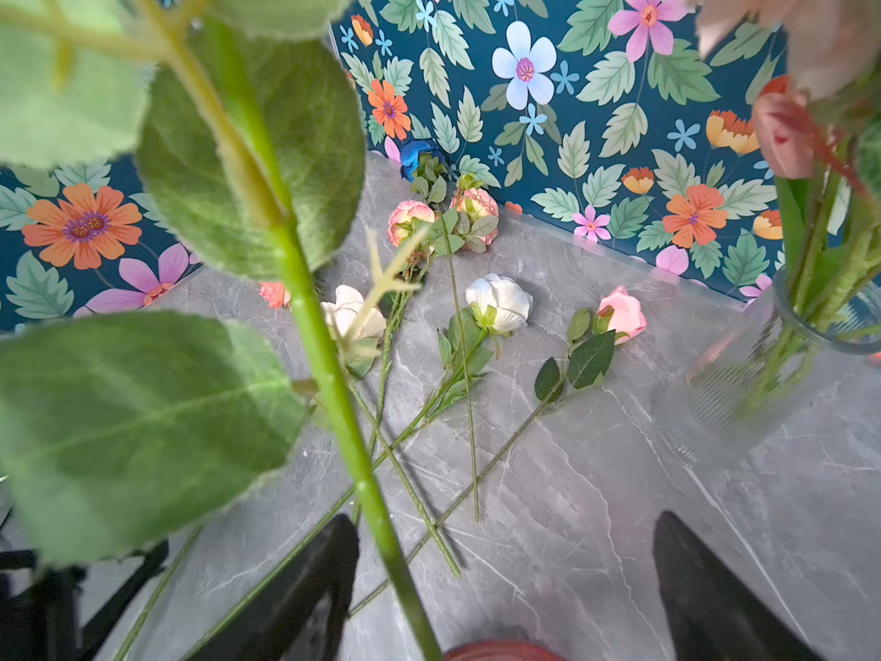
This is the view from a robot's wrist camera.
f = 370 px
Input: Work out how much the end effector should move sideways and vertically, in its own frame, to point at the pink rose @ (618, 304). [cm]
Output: right: 13.7, down: 8.2
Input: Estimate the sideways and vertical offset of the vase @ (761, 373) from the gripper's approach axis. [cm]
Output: right: 18.5, down: 5.8
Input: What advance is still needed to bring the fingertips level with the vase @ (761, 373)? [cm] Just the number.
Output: 15.6
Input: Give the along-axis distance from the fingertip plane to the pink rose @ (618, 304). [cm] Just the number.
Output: 32.1
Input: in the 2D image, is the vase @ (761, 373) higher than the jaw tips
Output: yes
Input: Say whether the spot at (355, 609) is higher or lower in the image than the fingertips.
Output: lower
